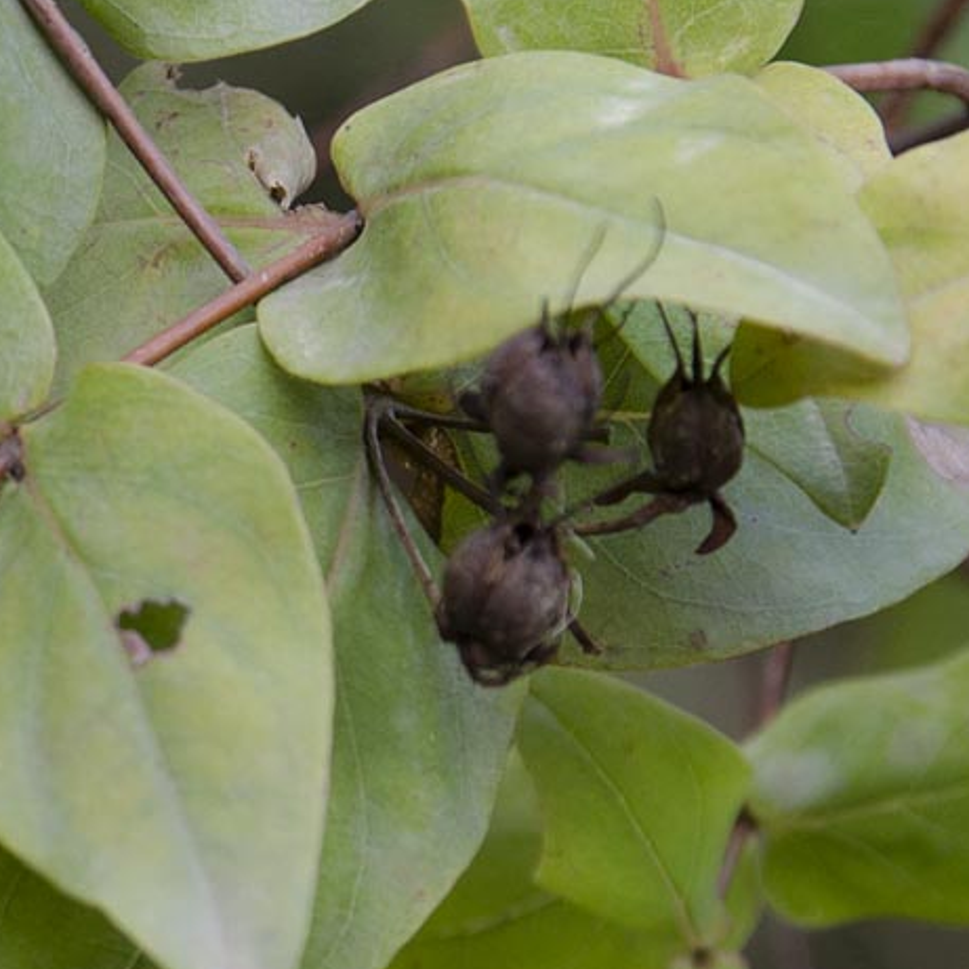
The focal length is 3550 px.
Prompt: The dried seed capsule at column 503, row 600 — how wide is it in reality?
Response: Approx. 0.9 cm.

